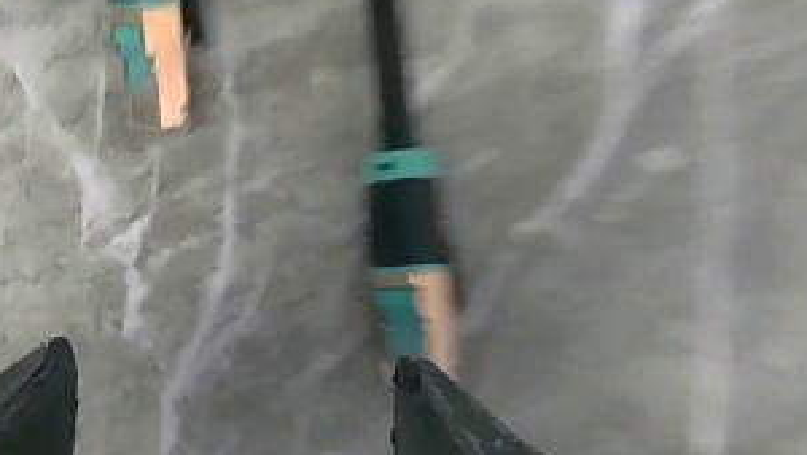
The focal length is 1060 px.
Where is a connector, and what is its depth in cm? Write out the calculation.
Position in the image: (404, 224)
Opposite edges: (372, 269), (450, 258)
Size in the image = √((450 − 372)² + (269 − 258)²) = 79 px
True size ≈ 1.4 cm
Distance from the camera = focal length × true size / size in the image = 1060 × 1.4 / 79 = 18.8 cm
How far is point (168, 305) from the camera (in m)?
0.193
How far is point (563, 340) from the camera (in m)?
0.204
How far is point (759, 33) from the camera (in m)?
0.210
